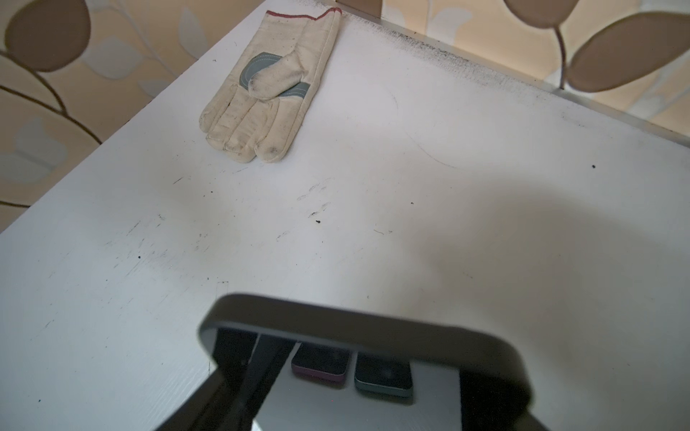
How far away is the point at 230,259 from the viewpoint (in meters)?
0.252

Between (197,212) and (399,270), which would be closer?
(399,270)

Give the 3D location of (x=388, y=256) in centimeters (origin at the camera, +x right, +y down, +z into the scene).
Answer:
(3.8, 4.1, 23.6)

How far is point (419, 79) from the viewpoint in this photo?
311 millimetres

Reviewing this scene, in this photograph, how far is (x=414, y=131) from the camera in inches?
11.21

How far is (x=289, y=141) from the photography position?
291mm

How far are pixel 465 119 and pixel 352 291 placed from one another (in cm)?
22.3

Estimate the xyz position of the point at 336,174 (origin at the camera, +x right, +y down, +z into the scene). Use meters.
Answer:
(-0.016, -0.040, 0.275)

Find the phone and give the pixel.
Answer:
[383, 374]

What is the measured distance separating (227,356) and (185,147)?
329 mm

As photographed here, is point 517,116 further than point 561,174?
Yes

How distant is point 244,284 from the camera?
241mm

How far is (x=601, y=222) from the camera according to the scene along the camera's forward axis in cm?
22.8

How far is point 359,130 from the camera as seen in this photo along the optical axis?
293 millimetres

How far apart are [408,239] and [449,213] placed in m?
0.049

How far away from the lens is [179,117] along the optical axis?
1.087 feet

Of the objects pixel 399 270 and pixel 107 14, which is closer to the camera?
pixel 399 270

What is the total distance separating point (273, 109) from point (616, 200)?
376 millimetres
